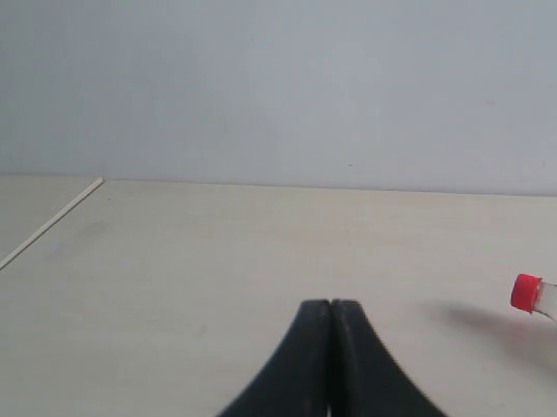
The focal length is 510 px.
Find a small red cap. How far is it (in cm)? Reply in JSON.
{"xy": [526, 285], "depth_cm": 39.9}
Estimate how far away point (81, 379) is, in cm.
38.5
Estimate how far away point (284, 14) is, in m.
0.566
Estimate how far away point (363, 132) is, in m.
0.631
